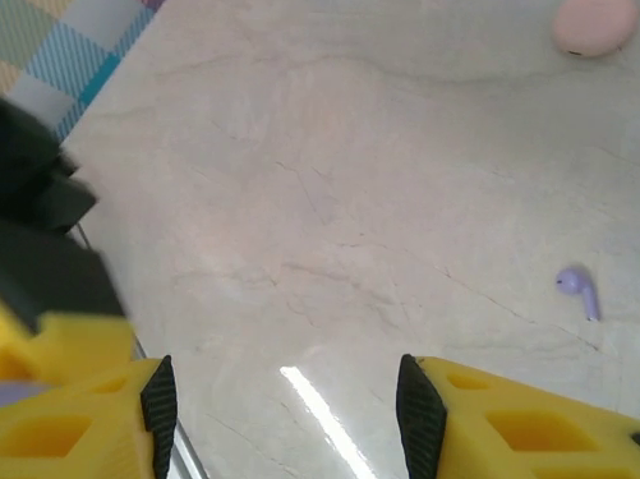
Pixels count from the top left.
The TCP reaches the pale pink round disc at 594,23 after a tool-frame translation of 21.2 cm to the right, 2.8 cm up and 28.6 cm forward.
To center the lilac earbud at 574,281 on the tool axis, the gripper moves 17.7 cm to the right and 10.8 cm down.
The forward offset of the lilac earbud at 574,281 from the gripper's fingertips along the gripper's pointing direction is 18.0 cm.
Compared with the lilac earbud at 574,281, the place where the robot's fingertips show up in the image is lower.
